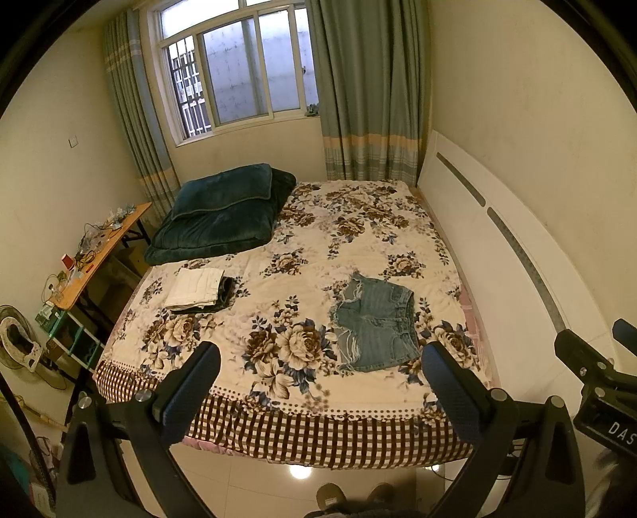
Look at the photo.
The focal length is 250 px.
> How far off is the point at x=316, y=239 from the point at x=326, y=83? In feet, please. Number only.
3.9
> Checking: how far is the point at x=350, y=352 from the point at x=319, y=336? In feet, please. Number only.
0.5
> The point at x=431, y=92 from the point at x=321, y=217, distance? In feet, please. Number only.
4.6
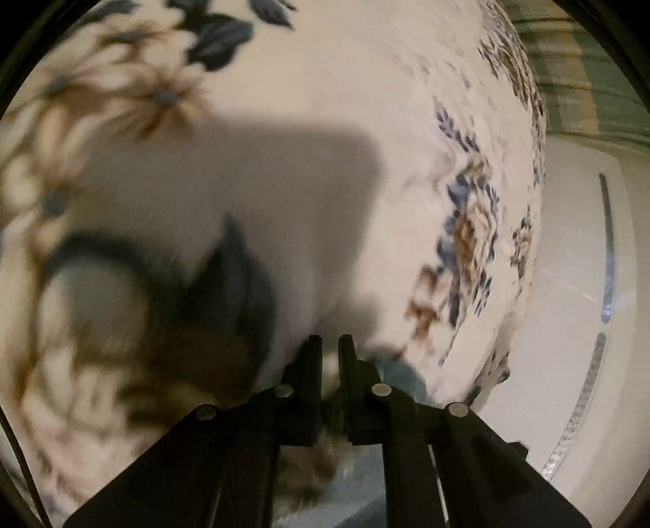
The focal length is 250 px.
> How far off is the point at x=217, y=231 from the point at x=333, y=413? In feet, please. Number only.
0.3
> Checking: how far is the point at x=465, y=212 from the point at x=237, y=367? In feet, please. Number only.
0.7
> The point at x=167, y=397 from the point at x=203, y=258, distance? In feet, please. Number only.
0.2
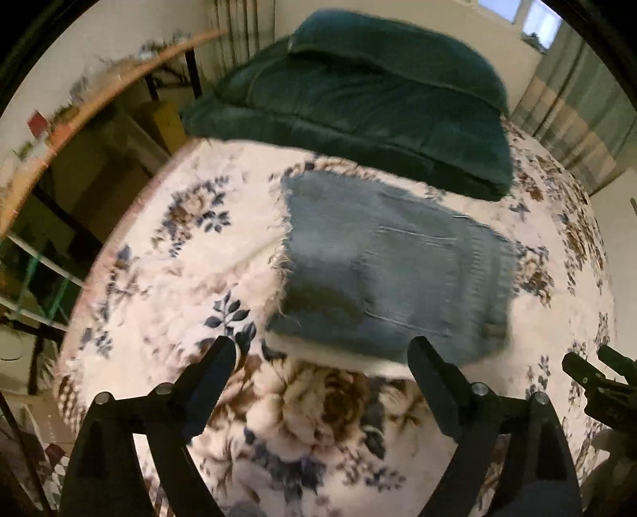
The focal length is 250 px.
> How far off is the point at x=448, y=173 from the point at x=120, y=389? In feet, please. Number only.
2.8
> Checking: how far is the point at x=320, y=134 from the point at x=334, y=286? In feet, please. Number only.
1.3
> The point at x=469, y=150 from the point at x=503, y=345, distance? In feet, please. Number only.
1.6
